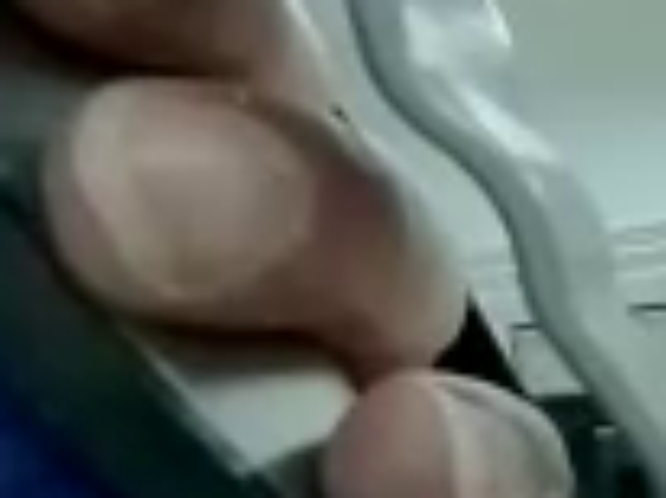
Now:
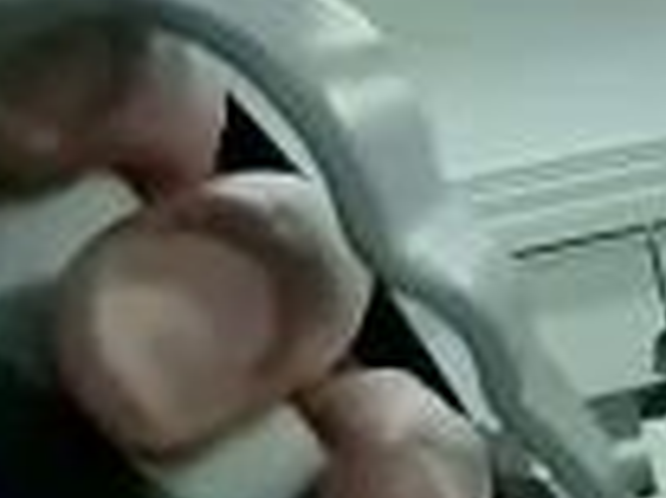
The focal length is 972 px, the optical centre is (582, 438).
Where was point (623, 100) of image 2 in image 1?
out of view
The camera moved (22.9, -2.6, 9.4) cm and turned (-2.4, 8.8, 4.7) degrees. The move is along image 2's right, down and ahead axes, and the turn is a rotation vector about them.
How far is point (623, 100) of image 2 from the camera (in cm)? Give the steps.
Same point in image 1: out of view, so can't triangulate
Estimated depth ≈ 470.8 cm
